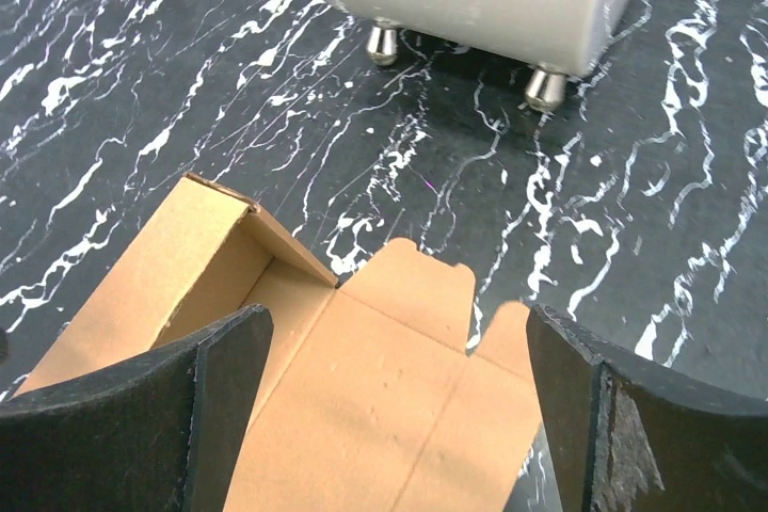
Along the tool's pointing axis, how far past the tip is the cardboard near (395, 421) in inches?
Answer:
0.5in.
For the cardboard near (395, 421), what's the left/right correction for the gripper in inches?
Answer:
0.2in left.
